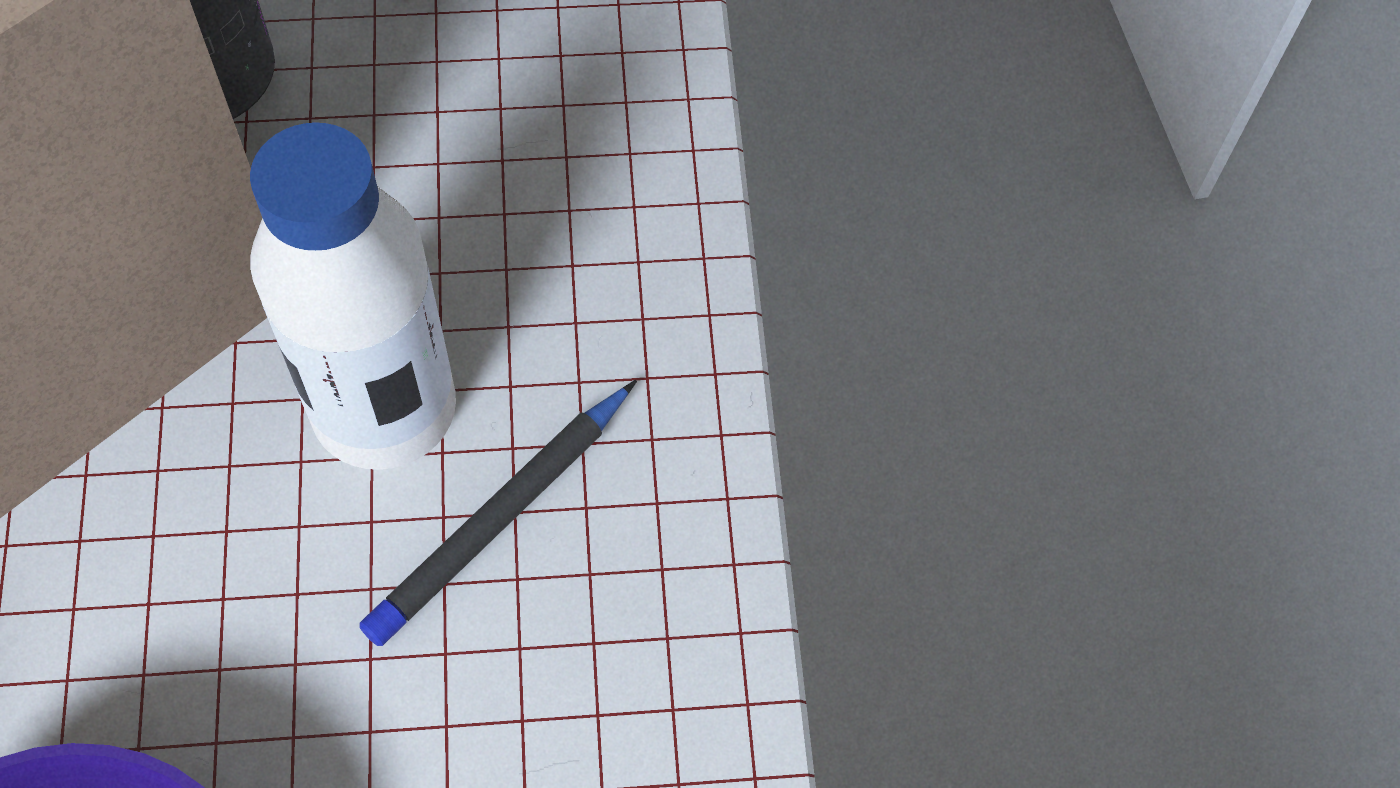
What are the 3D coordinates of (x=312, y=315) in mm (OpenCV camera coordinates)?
(-101, -21, 441)

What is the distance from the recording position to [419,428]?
0.510m

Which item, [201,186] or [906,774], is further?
[906,774]

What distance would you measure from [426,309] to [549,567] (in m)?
0.091

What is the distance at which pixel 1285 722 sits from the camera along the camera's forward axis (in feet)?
4.439

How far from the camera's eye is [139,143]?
1.456 feet

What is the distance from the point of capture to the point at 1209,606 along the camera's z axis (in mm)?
1397

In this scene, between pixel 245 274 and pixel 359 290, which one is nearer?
pixel 359 290

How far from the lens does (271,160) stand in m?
0.421

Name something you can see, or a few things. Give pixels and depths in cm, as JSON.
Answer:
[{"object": "pen", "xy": [489, 520], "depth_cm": 50.6}]

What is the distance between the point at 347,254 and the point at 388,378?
0.054 m

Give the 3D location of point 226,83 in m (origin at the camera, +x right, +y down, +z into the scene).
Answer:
(-0.157, -0.103, 0.561)

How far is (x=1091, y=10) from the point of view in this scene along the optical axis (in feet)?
5.521

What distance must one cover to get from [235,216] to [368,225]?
8.7 cm

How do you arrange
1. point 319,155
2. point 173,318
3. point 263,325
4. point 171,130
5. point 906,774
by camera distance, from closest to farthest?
point 319,155 → point 171,130 → point 173,318 → point 263,325 → point 906,774

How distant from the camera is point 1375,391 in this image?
1.494 metres

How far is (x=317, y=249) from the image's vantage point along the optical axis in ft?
1.392

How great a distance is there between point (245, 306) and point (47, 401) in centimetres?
6.9
